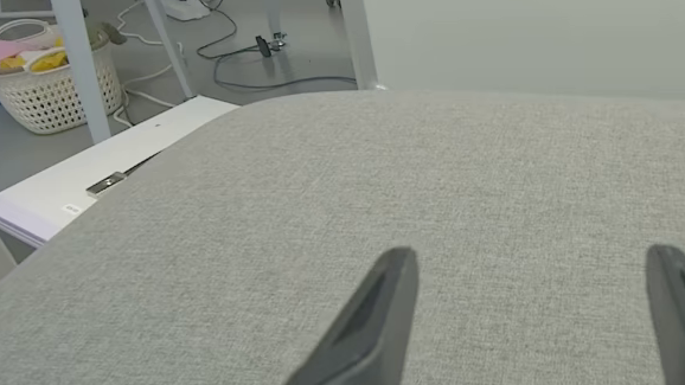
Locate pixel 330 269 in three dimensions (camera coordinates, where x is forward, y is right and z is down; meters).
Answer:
(0.282, -0.005, 0.036)

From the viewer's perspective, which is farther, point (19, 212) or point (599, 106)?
point (19, 212)

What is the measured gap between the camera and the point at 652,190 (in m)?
0.274

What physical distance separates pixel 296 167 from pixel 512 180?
0.136 meters

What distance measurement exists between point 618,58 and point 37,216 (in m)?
0.702

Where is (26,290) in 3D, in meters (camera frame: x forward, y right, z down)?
(0.343, -0.157, 0.051)

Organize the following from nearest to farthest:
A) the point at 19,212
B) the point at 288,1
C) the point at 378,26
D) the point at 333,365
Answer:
the point at 333,365 < the point at 378,26 < the point at 19,212 < the point at 288,1

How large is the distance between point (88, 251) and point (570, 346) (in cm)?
26.6

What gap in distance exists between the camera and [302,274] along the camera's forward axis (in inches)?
11.21

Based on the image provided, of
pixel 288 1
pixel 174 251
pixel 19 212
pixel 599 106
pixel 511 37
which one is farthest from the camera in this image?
pixel 288 1

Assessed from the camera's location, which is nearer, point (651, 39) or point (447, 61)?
point (651, 39)

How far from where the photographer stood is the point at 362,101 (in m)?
0.460

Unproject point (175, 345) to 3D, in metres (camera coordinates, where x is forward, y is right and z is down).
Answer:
(0.269, -0.068, 0.065)

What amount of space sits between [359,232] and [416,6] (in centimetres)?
44.3

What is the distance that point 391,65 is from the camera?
73.3cm

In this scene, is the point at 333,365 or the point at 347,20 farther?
the point at 347,20

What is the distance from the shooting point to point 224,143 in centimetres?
43.9

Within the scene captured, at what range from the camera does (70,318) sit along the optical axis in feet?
1.007

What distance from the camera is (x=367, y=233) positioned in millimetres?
299

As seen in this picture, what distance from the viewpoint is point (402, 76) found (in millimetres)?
735

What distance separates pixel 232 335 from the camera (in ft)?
0.866

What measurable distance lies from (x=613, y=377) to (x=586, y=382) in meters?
0.010

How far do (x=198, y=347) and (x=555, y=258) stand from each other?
0.158m
